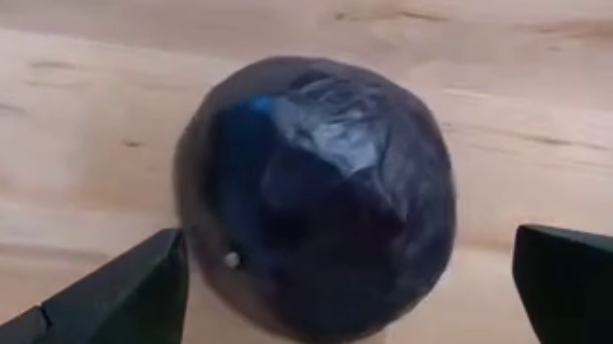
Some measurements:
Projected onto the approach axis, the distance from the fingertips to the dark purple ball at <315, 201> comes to 0.009 m.
